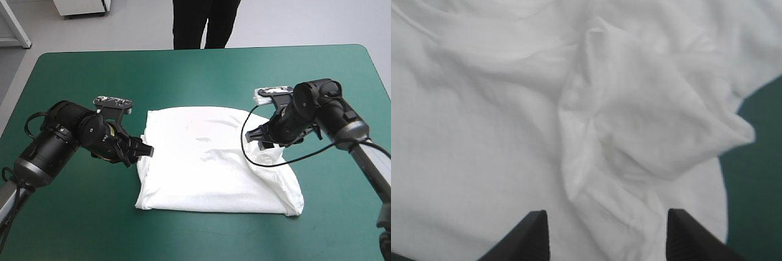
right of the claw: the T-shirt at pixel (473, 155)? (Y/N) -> N
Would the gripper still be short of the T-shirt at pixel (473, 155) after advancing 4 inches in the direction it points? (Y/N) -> Y
